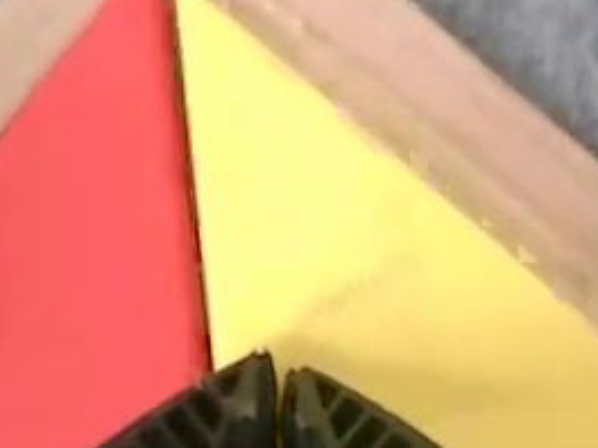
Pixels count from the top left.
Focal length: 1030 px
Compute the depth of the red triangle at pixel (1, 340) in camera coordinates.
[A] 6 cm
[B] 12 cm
[B]

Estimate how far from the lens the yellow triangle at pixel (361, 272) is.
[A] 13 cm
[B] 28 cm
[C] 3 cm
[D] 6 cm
[A]

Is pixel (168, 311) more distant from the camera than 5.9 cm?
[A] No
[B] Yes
[B]

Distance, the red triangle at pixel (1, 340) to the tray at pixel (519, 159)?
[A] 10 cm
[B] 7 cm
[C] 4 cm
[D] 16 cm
[B]

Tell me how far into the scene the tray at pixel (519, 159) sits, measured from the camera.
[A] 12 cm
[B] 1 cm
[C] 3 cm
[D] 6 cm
[A]

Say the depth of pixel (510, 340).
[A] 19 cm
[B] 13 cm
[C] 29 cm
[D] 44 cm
[B]

